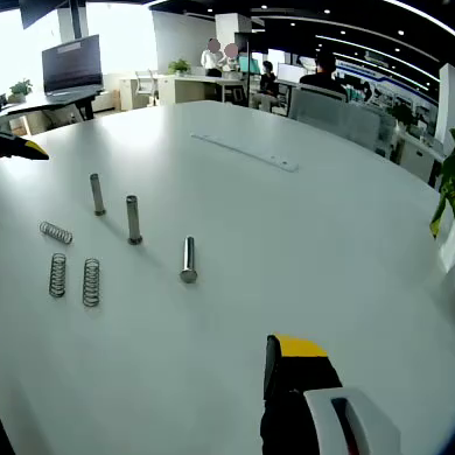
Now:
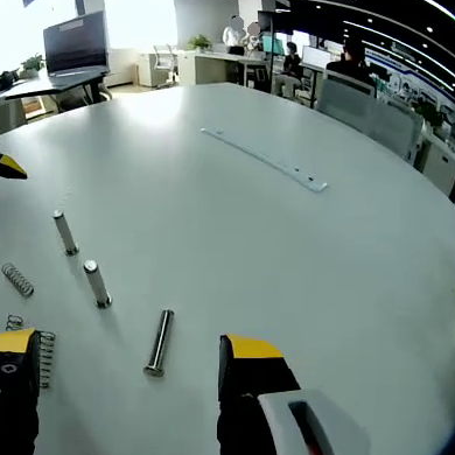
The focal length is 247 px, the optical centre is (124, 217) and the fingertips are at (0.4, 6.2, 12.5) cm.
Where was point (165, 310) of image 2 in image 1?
[187, 240]
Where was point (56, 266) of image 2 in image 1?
[87, 224]
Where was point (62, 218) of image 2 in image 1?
[96, 179]
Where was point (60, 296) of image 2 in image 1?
[96, 241]
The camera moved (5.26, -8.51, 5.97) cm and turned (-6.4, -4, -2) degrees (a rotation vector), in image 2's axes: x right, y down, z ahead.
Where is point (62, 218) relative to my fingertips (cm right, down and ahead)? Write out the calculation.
Same point in image 1: (96, 179)
Lens distortion: small
Corrected for the turn = (96, 179) rotated by (6.4, 4, 2) degrees = (115, 150)
Parallax in y = 150 - 218 = -68 px
Pixels from centre = 150 - 217 = -67 px
Depth = (focal length * move down - pixels from centre * move ahead) / parallax = (247 * (-8.51) - (-67) * 5.97) / (-68) = (-2101.97 - (-399.99)) / (-68) = -1701.98 / (-68) = 25.0 cm
Right of the camera = (x - centre x) * depth / focal length = (62 - 124) * 25.0 / 247 = -6.3 cm
Down from the camera = (y - centre y) * depth / focal length = (218 - 217) * 25.0 / 247 = 0.1 cm
Offset = (right, down, depth) - fingertips = (-6.3, 0.1, 25.0) - (0.4, 6.2, 12.5) = (-6.7, -6.1, 12.5) cm
Between the fingers? no
